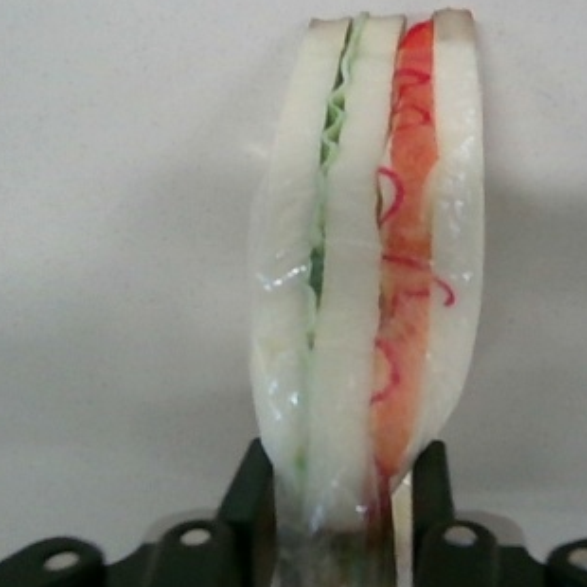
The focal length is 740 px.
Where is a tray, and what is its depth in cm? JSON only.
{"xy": [23, 254], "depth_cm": 22.4}
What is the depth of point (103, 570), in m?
0.11
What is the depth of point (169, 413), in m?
0.24
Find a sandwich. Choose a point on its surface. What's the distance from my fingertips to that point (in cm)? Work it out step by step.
Where the fingertips would meet: pixel (350, 478), depth ≈ 16.3 cm
Sandwich: pixel (366, 271), depth ≈ 15.3 cm
Ahead = object depth - fingertip depth = 15.3 - 16.3 = -1.0 cm
Right of the fingertips ≈ 0.4 cm
Down from the fingertips ≈ -4.6 cm
Straight-line distance = sqrt(ahead^2 + right^2 + down^2) = sqrt((-1.0)^2 + 0.4^2 + (-4.6)^2) = 4.7 cm
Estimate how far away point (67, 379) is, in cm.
23.5
